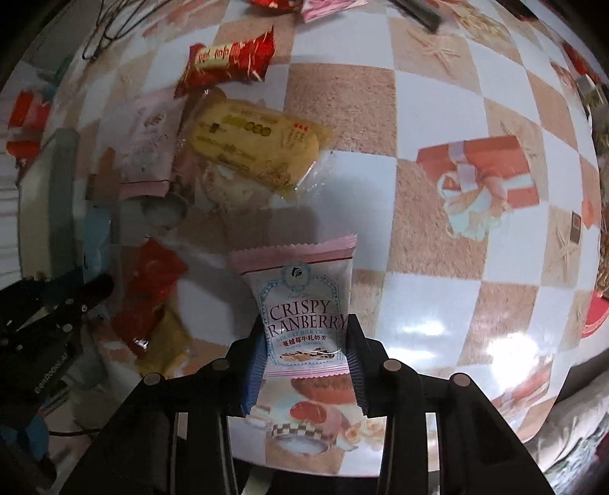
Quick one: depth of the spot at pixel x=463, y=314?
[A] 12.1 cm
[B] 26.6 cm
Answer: [A] 12.1 cm
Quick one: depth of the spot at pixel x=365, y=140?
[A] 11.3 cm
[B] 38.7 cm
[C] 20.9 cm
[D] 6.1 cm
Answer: [A] 11.3 cm
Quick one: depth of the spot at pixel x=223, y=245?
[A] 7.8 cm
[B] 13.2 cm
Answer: [B] 13.2 cm
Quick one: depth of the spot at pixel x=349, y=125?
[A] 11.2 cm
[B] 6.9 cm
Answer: [A] 11.2 cm
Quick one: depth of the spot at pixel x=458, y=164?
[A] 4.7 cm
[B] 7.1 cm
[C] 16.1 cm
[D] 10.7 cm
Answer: [D] 10.7 cm
